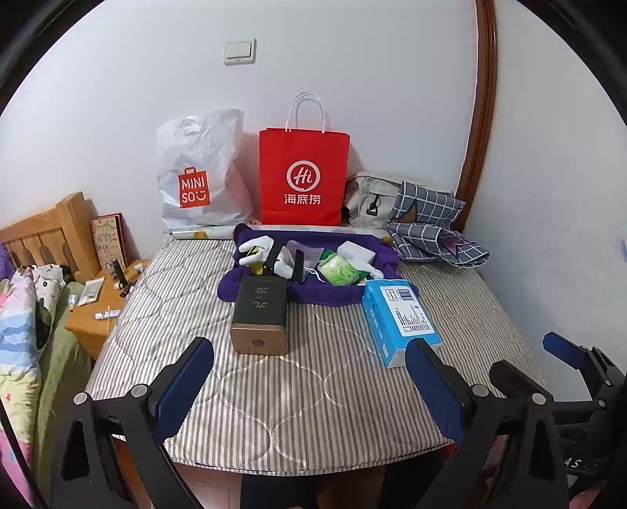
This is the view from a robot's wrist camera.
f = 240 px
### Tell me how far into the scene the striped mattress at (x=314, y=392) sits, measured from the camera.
12.4 inches

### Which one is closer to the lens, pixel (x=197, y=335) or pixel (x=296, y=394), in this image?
pixel (x=296, y=394)

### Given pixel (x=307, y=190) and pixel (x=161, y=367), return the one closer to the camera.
pixel (x=161, y=367)

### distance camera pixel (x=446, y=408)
2.6 inches

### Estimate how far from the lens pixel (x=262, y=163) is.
22.1 inches

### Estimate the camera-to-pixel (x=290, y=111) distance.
22.6 inches

